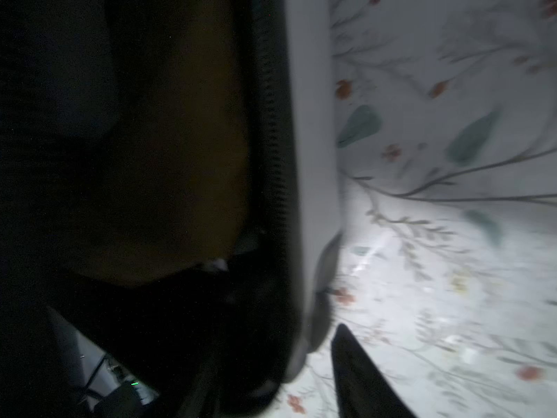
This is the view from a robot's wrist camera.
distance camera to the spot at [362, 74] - 14 cm
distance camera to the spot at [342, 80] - 15 cm
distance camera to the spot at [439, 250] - 14 cm
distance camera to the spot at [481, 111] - 12 cm
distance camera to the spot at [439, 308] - 14 cm
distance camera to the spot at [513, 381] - 13 cm
